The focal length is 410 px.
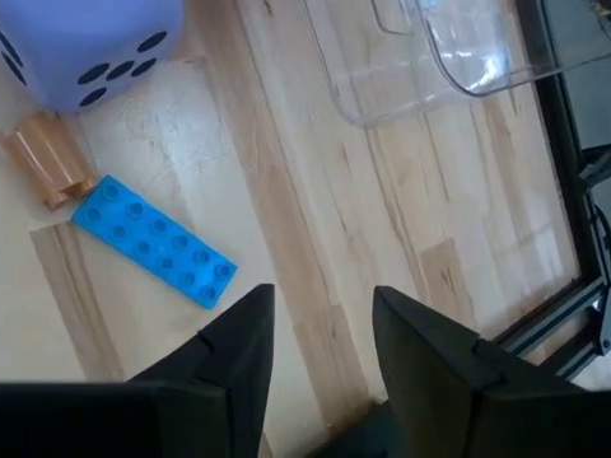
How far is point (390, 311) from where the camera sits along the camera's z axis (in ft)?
0.301

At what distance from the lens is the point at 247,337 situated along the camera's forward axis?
0.242ft

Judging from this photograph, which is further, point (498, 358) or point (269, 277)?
point (269, 277)

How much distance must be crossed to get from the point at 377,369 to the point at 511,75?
32.8cm

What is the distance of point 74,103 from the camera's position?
0.205 meters

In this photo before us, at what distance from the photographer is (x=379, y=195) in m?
0.340

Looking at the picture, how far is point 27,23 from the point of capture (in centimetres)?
15.5

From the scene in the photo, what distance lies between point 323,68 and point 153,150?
14.8 cm

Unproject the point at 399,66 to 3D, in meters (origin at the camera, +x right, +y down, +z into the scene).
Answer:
(0.080, -0.139, 0.360)

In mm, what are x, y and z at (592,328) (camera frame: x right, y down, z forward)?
(308, 108, 457)

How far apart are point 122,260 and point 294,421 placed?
0.162m

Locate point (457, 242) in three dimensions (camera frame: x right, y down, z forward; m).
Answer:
(0.138, 0.012, 0.383)

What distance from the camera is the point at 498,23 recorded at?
0.430 m

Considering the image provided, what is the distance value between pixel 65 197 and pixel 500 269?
1.239ft

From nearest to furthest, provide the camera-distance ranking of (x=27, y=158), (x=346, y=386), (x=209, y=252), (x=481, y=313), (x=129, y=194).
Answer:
(x=27, y=158) < (x=129, y=194) < (x=209, y=252) < (x=346, y=386) < (x=481, y=313)

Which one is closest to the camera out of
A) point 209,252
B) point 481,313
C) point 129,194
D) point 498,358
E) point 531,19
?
point 498,358

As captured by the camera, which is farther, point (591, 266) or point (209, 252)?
point (591, 266)

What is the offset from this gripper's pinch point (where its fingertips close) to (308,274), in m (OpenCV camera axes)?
(-0.004, 0.014, 0.194)

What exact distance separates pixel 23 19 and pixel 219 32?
144 mm

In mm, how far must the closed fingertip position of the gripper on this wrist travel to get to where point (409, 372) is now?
32

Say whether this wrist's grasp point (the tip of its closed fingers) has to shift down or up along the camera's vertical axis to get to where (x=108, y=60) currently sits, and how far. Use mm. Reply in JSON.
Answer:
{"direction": "up", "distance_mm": 95}

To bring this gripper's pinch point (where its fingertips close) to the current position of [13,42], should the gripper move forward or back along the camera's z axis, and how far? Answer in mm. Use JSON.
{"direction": "forward", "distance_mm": 55}

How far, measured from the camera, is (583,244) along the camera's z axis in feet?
1.541

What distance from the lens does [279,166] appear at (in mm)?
296

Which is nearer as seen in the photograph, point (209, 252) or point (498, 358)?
point (498, 358)

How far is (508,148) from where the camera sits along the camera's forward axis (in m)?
0.427

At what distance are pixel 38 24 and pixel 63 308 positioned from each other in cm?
14.4
